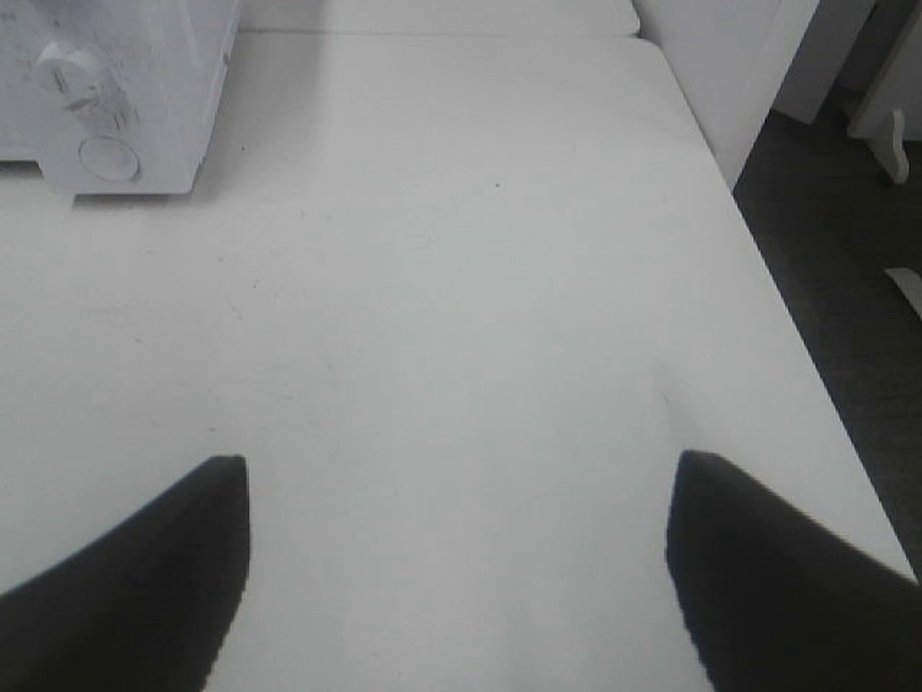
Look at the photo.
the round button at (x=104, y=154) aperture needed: 0.035m
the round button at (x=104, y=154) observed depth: 0.472m
